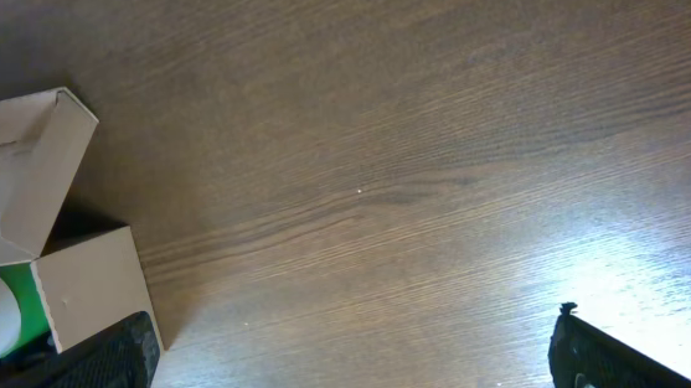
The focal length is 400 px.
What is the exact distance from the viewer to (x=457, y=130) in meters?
0.321

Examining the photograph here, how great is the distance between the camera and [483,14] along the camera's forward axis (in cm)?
30.2

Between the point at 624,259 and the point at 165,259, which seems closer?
the point at 624,259

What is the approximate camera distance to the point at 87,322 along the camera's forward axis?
1.050 feet

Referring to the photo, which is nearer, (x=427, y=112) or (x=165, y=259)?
(x=427, y=112)

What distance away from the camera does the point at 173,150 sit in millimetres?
364

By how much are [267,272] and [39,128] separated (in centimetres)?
23.5

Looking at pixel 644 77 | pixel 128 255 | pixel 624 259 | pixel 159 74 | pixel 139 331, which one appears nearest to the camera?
pixel 139 331

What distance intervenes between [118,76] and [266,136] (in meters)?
0.147

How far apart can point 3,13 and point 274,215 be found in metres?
0.310

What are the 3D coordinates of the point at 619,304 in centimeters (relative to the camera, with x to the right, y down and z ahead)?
(22.5, 9.1, 32.4)

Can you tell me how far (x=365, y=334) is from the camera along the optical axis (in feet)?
1.201

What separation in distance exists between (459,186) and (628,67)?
15.2cm

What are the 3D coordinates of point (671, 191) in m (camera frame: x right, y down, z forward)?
(0.253, -0.002, 0.303)

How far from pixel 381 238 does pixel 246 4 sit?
0.742ft

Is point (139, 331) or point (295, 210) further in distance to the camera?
point (295, 210)

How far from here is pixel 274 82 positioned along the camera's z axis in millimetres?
338

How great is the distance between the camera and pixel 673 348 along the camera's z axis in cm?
32.4

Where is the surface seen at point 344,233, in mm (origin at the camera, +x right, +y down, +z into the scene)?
(-1, 34, 352)

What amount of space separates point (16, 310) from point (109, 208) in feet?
0.363

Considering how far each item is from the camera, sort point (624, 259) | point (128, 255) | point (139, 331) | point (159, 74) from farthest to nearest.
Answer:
point (128, 255) > point (159, 74) > point (624, 259) > point (139, 331)

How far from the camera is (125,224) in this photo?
386 mm

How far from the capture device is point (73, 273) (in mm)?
319
